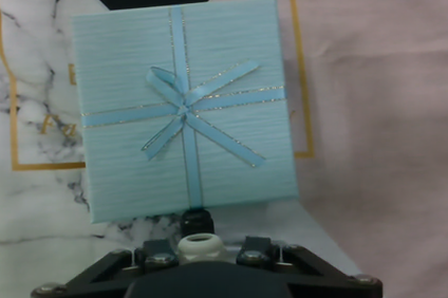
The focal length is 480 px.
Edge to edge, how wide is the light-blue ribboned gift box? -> 14.9 centimetres
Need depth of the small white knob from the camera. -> 25.1 centimetres
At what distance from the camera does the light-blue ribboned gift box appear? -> 34.6 centimetres
